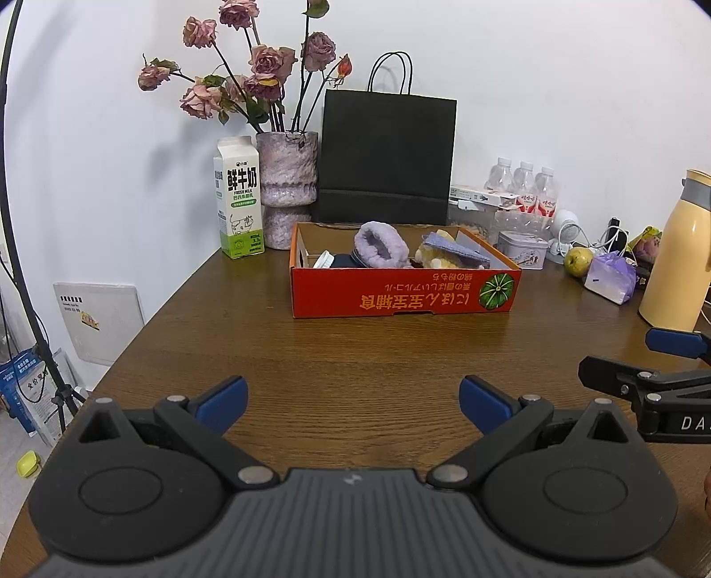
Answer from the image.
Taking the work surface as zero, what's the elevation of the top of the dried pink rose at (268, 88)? Measured up from the work surface, the highest point of the dried pink rose at (268, 88) is at 32.6 cm.
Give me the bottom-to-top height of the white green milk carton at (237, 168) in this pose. In this pose, the height of the white green milk carton at (237, 168) is 21.8 cm.
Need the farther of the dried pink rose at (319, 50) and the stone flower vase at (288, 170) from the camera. Given the dried pink rose at (319, 50) and the stone flower vase at (288, 170), the farther one from the lens is the stone flower vase.
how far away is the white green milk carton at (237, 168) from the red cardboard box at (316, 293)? The distance of the red cardboard box at (316, 293) from the white green milk carton at (237, 168) is about 31.2 cm.
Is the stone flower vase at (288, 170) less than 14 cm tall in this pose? No
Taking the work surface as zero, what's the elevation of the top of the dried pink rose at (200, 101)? The top of the dried pink rose at (200, 101) is 33.1 cm above the work surface.
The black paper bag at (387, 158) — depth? The camera depth at the black paper bag at (387, 158) is 58.6 cm.
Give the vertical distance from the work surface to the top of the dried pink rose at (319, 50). The top of the dried pink rose at (319, 50) is 41.1 cm above the work surface.
